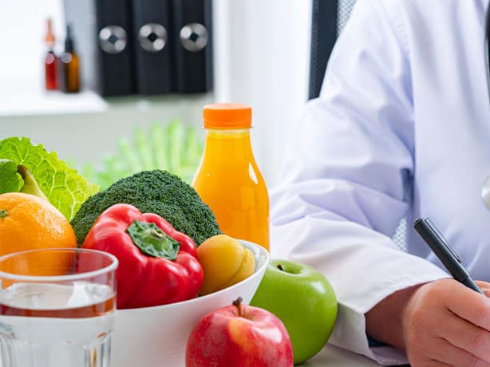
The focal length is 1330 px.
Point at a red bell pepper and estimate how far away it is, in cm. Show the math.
Pixel: (146, 257)
Endpoints: (100, 215), (195, 297)
Size in the image = sqrt((195 - 100)^2 + (297 - 215)^2) = 125 px
Real size ≈ 9.3 cm
Distance from the camera = focal length * real size / size in the image = 1330 * 9.3 / 125 = 99.0 cm
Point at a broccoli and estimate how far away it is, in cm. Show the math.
Pixel: (152, 200)
Endpoints: (82, 203), (213, 213)
Size in the image = sqrt((213 - 82)^2 + (213 - 203)^2) = 131 px
Real size ≈ 10.4 cm
Distance from the camera = focal length * real size / size in the image = 1330 * 10.4 / 131 = 105.6 cm
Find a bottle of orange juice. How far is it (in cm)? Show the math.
Pixel: (232, 173)
Endpoints: (218, 103), (248, 240)
Size in the image = sqrt((248 - 218)^2 + (240 - 103)^2) = 140 px
Real size ≈ 12.4 cm
Distance from the camera = focal length * real size / size in the image = 1330 * 12.4 / 140 = 117.8 cm
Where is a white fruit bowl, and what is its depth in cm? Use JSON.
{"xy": [165, 340], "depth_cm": 99.3}
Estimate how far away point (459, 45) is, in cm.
142.1
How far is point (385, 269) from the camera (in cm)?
119.8
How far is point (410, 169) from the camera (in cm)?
145.5
